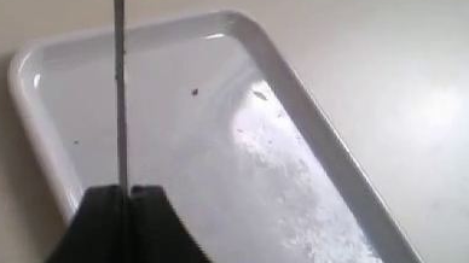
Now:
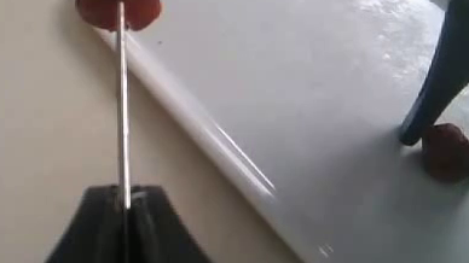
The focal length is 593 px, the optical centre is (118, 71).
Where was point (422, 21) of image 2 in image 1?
[317, 195]
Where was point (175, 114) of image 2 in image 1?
hidden
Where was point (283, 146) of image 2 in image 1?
out of view
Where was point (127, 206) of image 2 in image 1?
on the gripper
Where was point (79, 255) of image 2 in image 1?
on the gripper
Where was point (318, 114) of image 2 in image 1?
out of view
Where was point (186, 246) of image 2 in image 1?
on the gripper
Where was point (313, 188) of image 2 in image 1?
out of view
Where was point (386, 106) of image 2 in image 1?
out of view
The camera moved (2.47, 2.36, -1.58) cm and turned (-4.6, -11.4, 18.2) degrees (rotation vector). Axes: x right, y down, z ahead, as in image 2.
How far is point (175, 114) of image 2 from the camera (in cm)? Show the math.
In image 1: hidden, so can't triangulate
Depth by eye ≈ 29.3 cm
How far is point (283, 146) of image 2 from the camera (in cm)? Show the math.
In image 1: out of view, so can't triangulate
Depth by eye ≈ 29.2 cm
